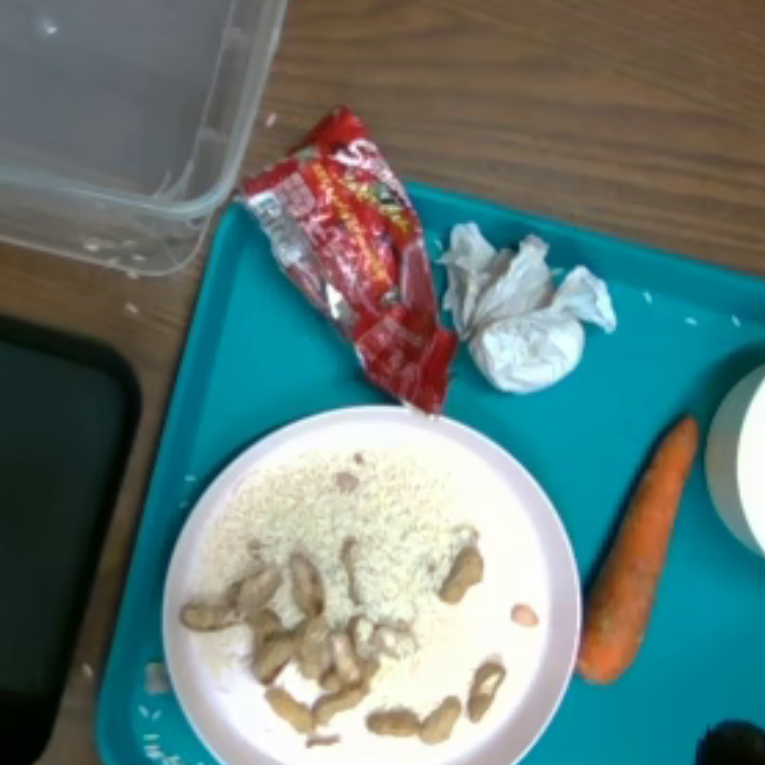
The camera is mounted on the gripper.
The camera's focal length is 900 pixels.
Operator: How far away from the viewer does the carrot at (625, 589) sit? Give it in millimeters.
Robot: 399 mm
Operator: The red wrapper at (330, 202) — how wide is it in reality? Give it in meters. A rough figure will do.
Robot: 0.06 m
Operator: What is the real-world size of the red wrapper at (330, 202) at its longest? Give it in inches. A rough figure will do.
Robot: 5 in
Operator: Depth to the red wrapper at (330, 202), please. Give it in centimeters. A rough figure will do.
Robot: 39 cm
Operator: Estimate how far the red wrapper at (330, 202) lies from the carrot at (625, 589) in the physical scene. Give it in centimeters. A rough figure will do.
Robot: 21 cm
